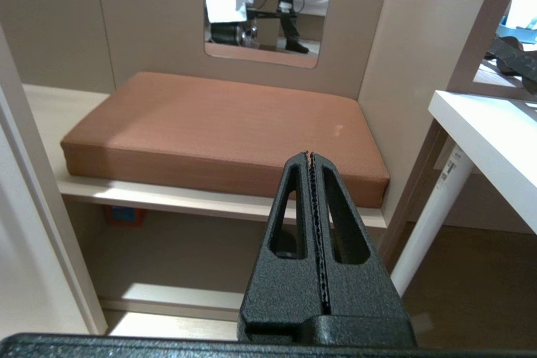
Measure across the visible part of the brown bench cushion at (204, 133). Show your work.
True size ≈ 66.4 cm
Endpoints: (82, 120), (378, 153)
Size in the image = √((378 − 82)² + (153 − 120)²) = 298 px
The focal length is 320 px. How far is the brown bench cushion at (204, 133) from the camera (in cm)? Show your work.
Distance from the camera = focal length × true size / size in the image = 320 × 66.4 / 298 = 71.3 cm
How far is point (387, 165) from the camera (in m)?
0.705
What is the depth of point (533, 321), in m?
1.031
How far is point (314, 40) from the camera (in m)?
0.932
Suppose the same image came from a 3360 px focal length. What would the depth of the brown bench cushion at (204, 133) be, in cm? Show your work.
Distance from the camera = focal length × true size / size in the image = 3360 × 66.4 / 298 = 748.7 cm
